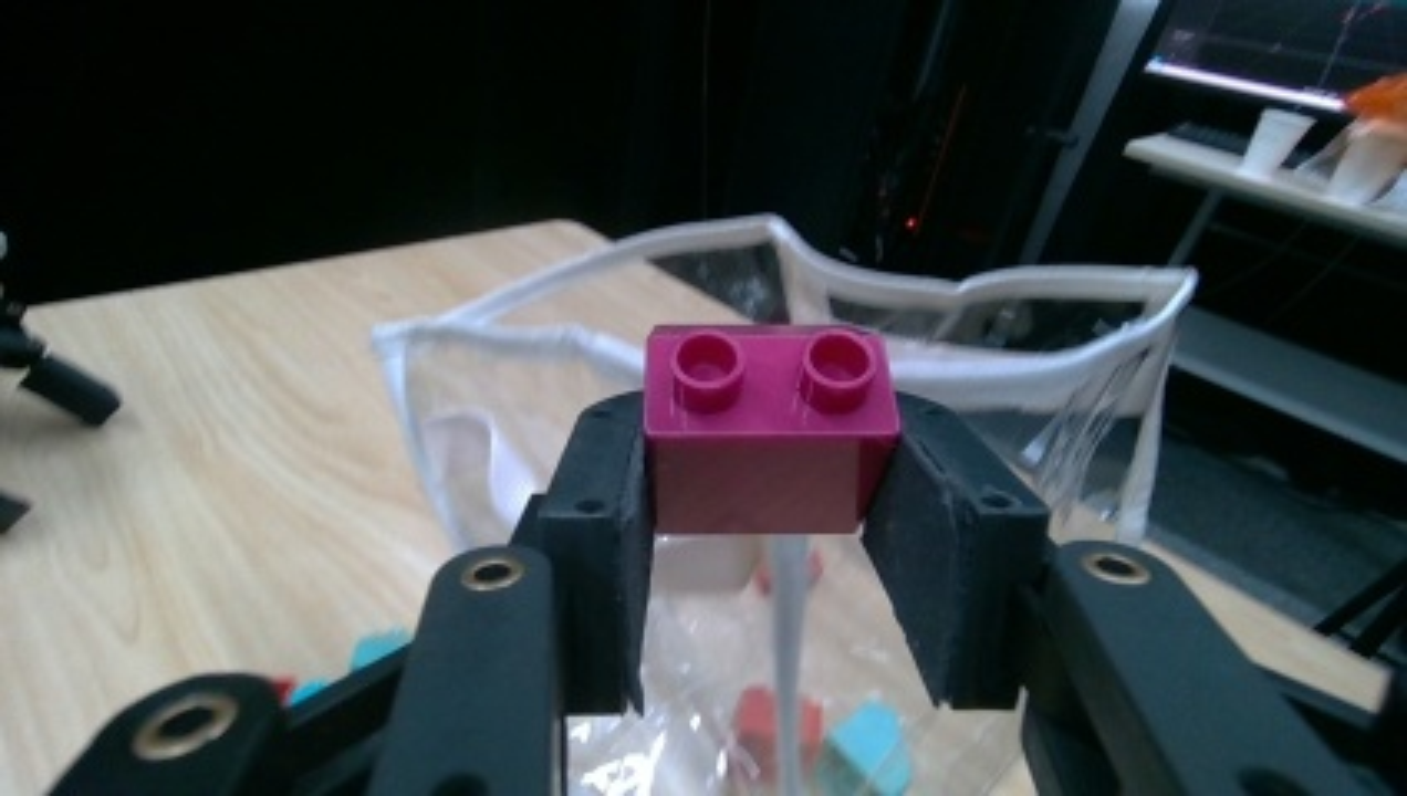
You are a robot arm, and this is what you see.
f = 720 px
In image coordinates where y increases downward, which object has the smaller y value: the small red plastic building block @ [768, 396] or the cup?
Answer: The cup
Which vertical line of a 3x3 composition grid lies closer to the cup: right or left?
Answer: Right
If a finger tracing straight across the picture must touch the cup before the small red plastic building block @ [768, 396], does it start from the right or left?
Answer: Right
Ranking the objects by how close they appear to the image's bottom edge, closest first, does the small red plastic building block @ [768, 396] rank above the cup?
Answer: Yes
